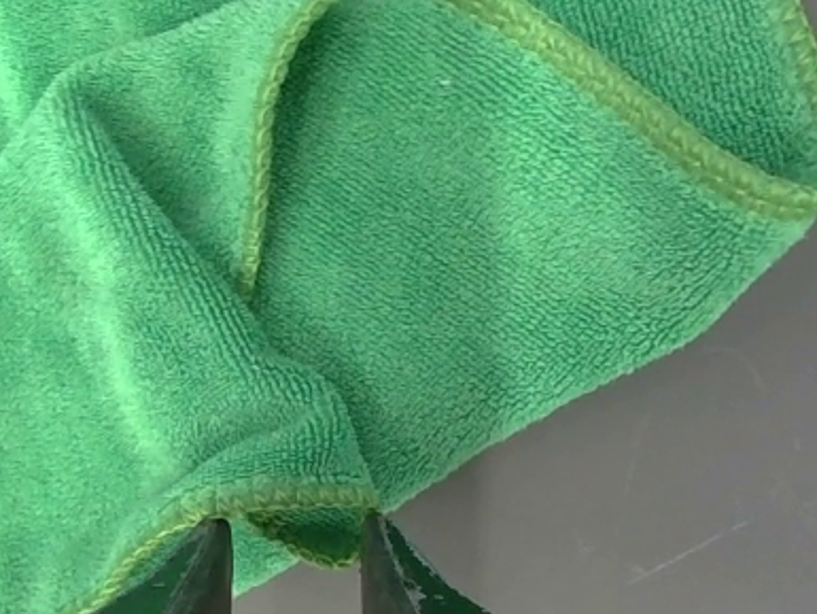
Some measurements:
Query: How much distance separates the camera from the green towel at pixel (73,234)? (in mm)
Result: Roughly 153 mm.
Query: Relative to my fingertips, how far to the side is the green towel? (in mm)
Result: Looks like 41 mm left.
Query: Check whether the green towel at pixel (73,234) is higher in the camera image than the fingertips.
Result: Yes.
